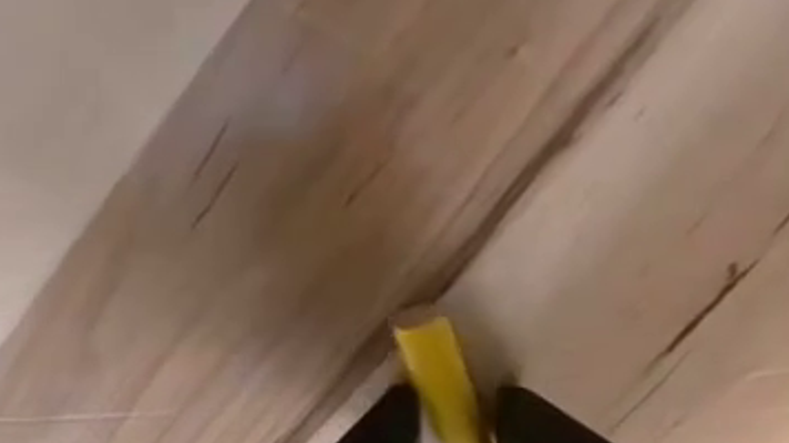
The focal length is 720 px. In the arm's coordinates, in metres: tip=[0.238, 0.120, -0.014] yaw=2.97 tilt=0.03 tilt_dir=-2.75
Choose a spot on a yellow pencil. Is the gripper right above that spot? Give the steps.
Yellow pencil: pixel (444, 390)
Where the gripper would land: (471, 412)
Offset right in the picture ≈ -0.004 m
Offset up in the picture ≈ 0.006 m
Picture right, in the arm's axes = (cos(yaw), sin(yaw)) = (cos(2.97), sin(2.97)) = (-0.985, 0.171)
Picture up, in the arm's axes = (-sin(yaw), cos(yaw)) = (-0.171, -0.985)
Move = offset right × picture right + offset up × picture up = -0.004 × (-0.985, 0.171) + 0.006 × (-0.171, -0.985) = (0.003, -0.007) m
Goal = tip + move = (0.238, 0.120) + (0.003, -0.007) = (0.241, 0.113) m
Distance to move = √(0.003² + (-0.007)²) = 0.008 m
Lined up (within 0.02 m)? 0.008 < 0.02, so yes
